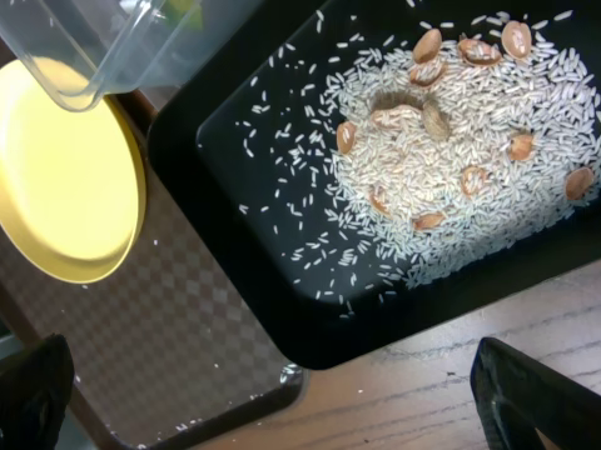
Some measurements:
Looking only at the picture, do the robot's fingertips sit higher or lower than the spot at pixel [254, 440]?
higher
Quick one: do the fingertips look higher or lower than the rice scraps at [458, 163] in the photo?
lower
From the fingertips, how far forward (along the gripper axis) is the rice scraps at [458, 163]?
139 mm
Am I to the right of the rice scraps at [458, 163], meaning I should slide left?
no
